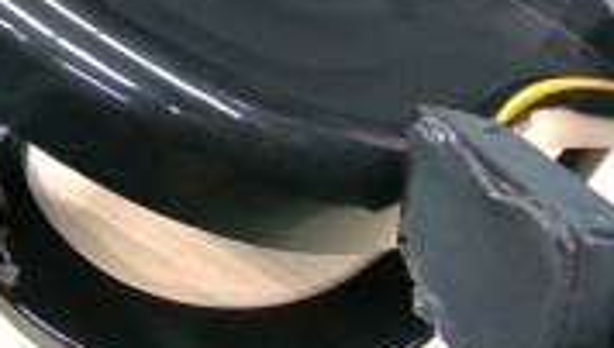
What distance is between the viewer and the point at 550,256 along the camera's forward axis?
3.12 inches

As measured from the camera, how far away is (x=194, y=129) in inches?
4.29

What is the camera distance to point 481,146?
95 mm

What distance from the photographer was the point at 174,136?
109 millimetres

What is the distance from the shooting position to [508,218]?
0.085 m

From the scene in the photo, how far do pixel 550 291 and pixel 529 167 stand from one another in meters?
0.017

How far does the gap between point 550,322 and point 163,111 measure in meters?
0.056

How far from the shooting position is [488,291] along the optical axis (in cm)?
9.0

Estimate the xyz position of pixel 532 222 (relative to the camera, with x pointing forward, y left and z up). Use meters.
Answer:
(0.082, -0.022, -0.005)

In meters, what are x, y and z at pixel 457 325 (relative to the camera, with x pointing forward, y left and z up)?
(0.096, -0.017, -0.018)

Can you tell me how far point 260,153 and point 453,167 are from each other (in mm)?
30

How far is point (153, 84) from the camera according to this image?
10.7 cm

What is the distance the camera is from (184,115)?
108mm

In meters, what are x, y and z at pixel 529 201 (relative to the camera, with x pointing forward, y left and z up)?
(0.084, -0.022, -0.003)

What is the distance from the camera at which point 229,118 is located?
0.111 metres
